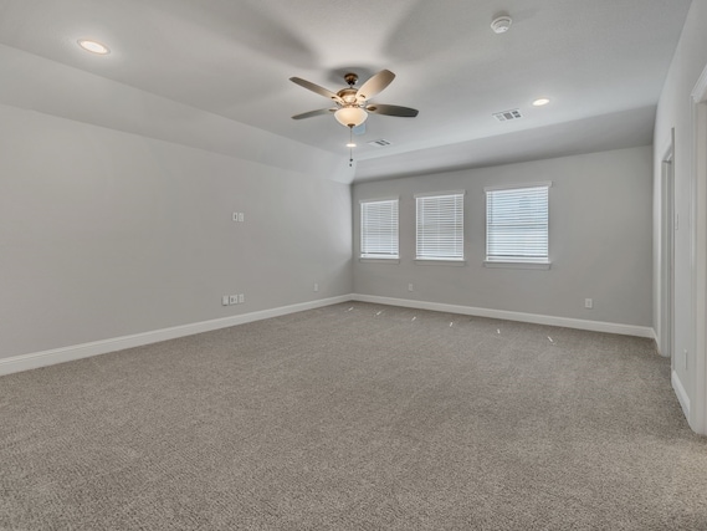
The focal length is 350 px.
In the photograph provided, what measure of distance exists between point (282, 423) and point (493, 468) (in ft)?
4.45

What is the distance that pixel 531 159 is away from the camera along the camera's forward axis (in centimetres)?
518

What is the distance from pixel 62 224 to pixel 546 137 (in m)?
5.77

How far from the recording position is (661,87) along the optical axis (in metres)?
3.25

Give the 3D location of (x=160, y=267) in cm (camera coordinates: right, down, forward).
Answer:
(-243, 3, 460)

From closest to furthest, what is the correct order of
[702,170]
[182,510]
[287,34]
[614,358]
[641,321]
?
[182,510]
[702,170]
[287,34]
[614,358]
[641,321]

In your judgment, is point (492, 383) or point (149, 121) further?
point (149, 121)

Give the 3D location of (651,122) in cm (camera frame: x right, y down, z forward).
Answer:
(343, -164, 388)

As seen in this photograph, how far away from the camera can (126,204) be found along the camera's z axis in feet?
14.1

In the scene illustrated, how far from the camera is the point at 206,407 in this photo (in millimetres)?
2699

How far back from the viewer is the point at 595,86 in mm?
3295

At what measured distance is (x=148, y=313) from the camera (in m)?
4.48

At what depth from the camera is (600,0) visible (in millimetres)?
2147

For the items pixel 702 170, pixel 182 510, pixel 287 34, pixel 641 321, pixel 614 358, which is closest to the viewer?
pixel 182 510

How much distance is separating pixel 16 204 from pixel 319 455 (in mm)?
3764

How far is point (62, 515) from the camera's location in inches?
64.2

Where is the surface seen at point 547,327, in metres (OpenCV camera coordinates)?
(2.80, 0.90, 4.94)

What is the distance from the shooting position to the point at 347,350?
4.07 meters

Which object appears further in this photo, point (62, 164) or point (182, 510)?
point (62, 164)

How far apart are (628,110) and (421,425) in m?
4.07

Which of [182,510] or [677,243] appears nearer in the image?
[182,510]

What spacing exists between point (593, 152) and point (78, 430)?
6181 millimetres

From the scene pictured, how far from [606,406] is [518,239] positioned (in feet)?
10.8
